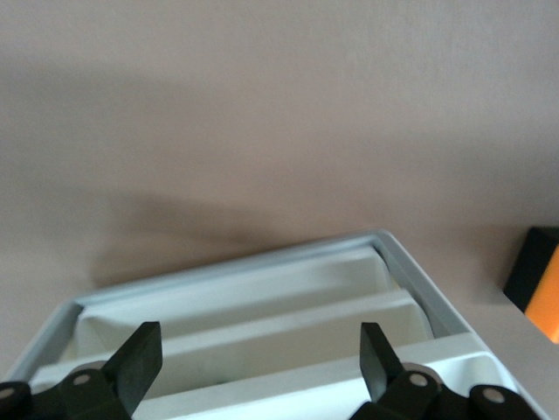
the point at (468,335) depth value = 0.18 meters
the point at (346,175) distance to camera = 0.27 meters
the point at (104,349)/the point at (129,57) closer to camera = the point at (129,57)
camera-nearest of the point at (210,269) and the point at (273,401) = the point at (273,401)
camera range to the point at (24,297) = 0.30 meters
